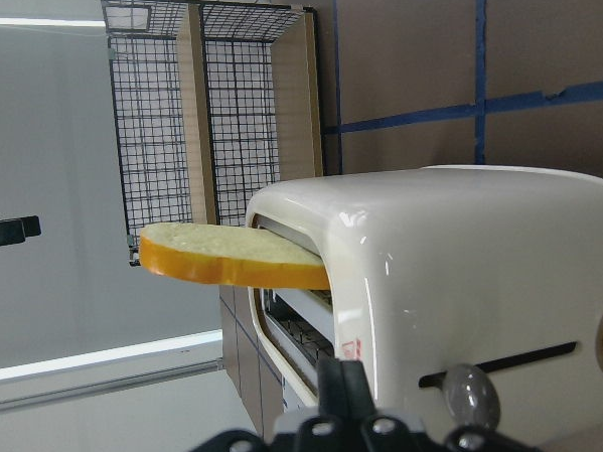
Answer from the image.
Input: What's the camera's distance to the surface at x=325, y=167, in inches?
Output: 23.9 inches or so.
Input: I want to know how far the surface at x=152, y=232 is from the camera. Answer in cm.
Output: I'd estimate 25.8 centimetres.
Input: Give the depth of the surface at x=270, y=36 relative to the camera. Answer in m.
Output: The depth is 0.679 metres.
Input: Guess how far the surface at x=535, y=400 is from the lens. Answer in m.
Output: The surface at x=535, y=400 sits about 0.190 metres away.
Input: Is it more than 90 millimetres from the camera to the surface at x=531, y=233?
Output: Yes
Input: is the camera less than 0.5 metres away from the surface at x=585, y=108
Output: Yes
